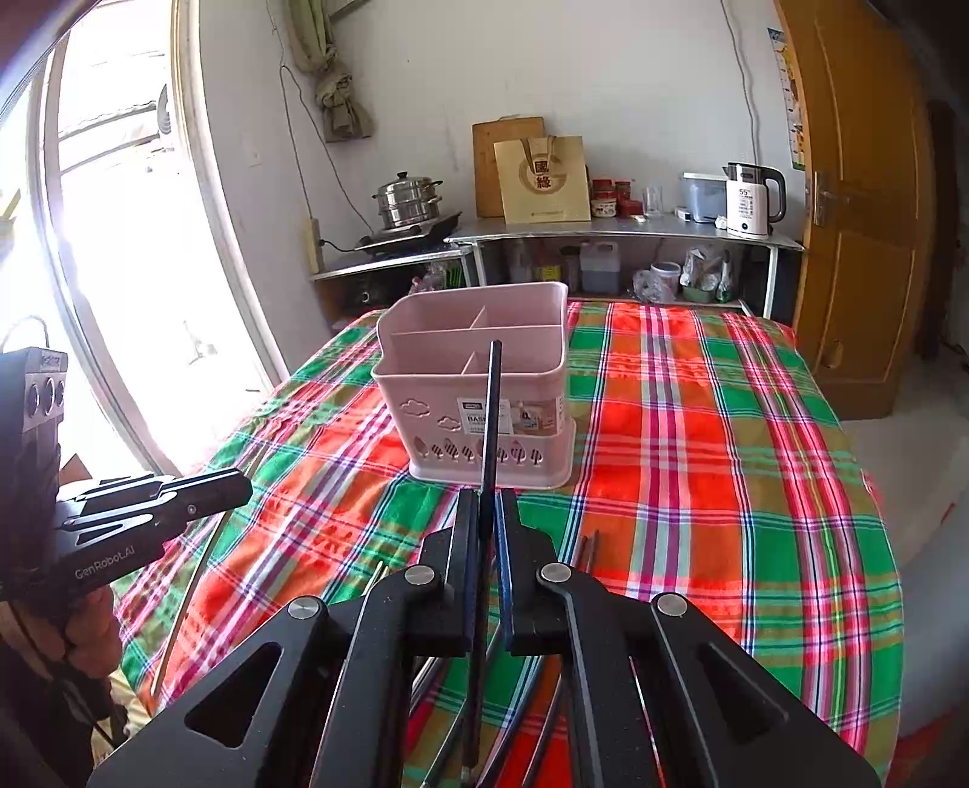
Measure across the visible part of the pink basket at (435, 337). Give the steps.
Actual span ~ 16.7 cm
Edges: (467, 288), (478, 482)
Span in the image = sqrt((478 - 467)**2 + (482 - 288)**2) = 194 px
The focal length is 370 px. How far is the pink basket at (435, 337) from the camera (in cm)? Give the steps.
Depth = focal length * actual span / span in the image = 370 * 16.7 / 194 = 31.9 cm
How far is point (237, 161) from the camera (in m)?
0.925
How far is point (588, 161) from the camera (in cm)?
121.5
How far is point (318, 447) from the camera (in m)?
0.388
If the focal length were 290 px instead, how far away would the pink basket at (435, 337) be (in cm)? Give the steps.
Depth = focal length * actual span / span in the image = 290 * 16.7 / 194 = 25.0 cm
